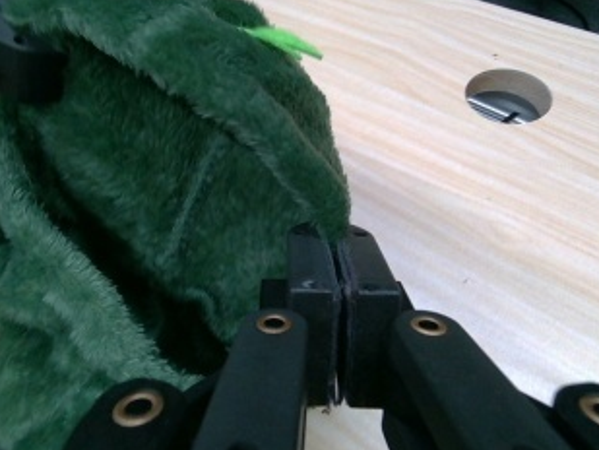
- how much further is the point at (549,390) than the point at (35,57) from the cam
Tell me briefly.
- About 3.3 in.
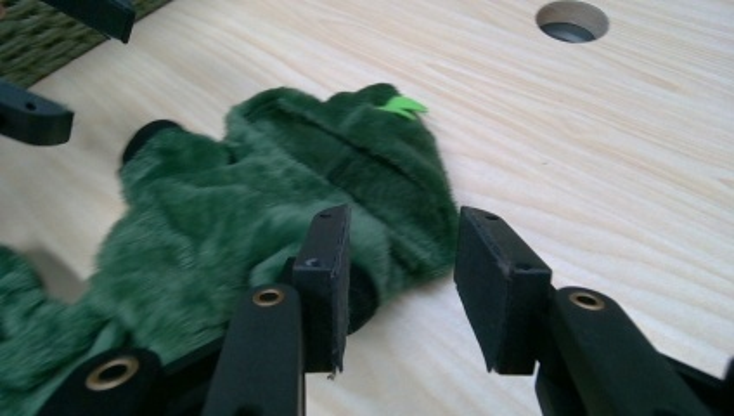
- how much further is the point at (700,238) than the point at (258,243) from the cam
Tell me briefly.
- About 1.7 in.
